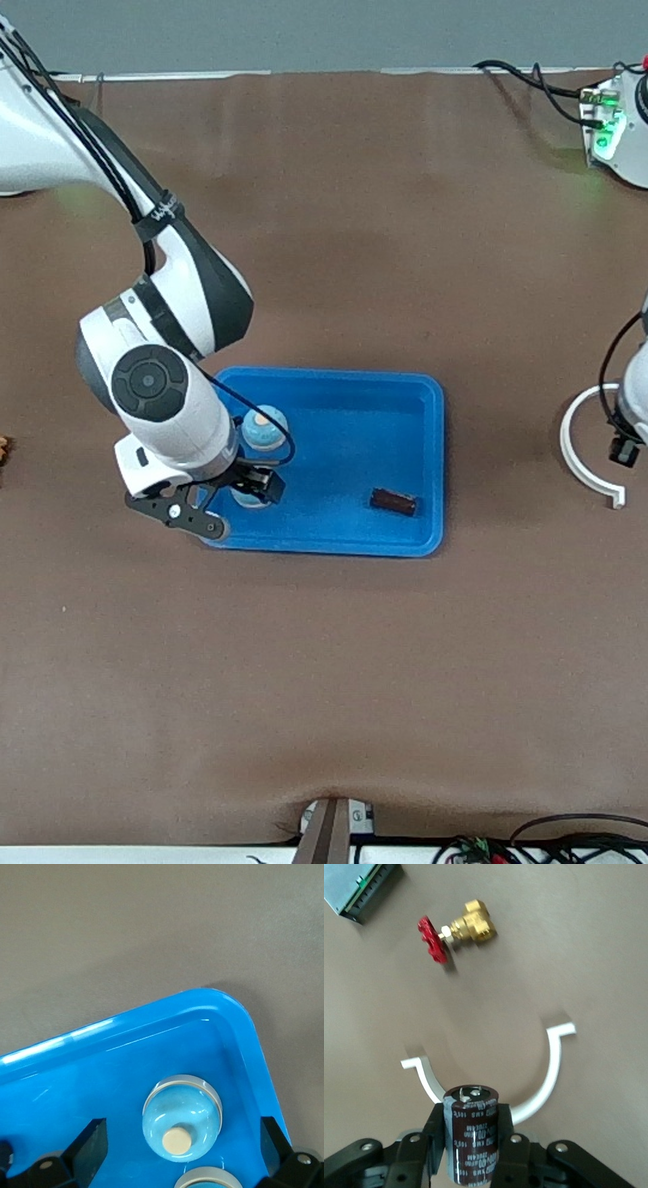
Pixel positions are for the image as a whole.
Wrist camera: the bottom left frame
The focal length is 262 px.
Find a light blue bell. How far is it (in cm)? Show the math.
Location: (183, 1118)
Endpoints: (182, 1074), (182, 1162)
Size in pixels = 1162 - 1074 = 88 px
True size ≈ 6.4 cm
Distance = focal length × true size / size in pixels = 262 × 6.4 / 88 = 19.1 cm
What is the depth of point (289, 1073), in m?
0.210
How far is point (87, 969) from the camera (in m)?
0.207
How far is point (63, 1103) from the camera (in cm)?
22.5
